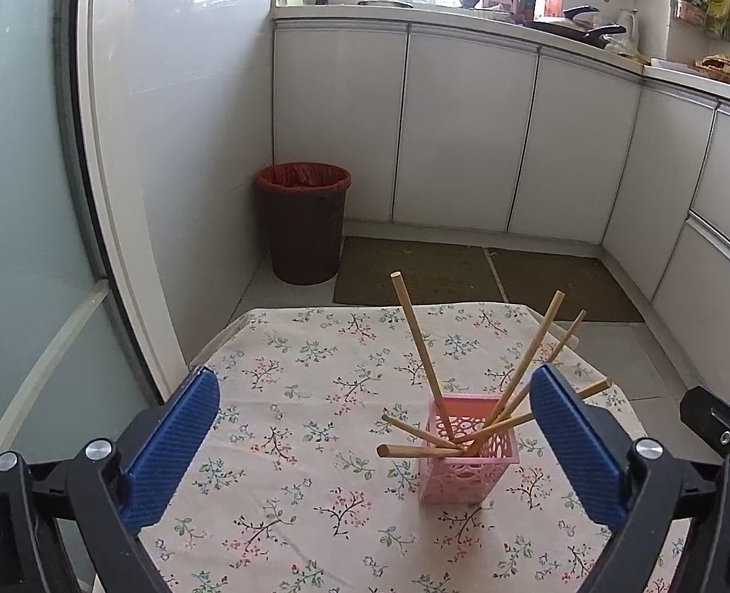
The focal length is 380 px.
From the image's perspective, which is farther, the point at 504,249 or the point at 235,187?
the point at 504,249

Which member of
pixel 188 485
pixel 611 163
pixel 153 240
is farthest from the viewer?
pixel 611 163

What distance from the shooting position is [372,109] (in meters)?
1.051

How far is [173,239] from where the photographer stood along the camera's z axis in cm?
63.3

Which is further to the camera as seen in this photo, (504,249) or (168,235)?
(504,249)

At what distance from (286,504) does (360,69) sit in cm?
108.3

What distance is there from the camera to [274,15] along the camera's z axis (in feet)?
2.854

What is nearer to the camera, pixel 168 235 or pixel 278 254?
pixel 168 235

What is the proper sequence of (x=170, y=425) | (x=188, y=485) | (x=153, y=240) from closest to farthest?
(x=170, y=425)
(x=188, y=485)
(x=153, y=240)

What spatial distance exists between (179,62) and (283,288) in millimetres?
697

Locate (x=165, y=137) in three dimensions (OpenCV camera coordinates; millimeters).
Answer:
(-341, -261, 544)

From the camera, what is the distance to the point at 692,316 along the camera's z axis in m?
0.745

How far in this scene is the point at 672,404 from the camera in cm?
73.3

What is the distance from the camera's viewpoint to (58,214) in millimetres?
243

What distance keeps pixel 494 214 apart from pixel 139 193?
1141 millimetres

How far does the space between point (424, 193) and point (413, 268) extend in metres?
0.250

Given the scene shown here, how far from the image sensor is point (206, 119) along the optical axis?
0.678 meters

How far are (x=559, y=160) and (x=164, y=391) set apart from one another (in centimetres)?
124.8

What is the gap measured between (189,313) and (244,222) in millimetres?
359

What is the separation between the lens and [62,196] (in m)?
0.244

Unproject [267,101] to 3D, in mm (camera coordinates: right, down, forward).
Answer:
(-299, -578, 1016)

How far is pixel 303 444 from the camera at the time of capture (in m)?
0.407

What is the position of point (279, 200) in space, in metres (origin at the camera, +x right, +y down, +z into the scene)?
(-0.223, -0.245, 0.949)
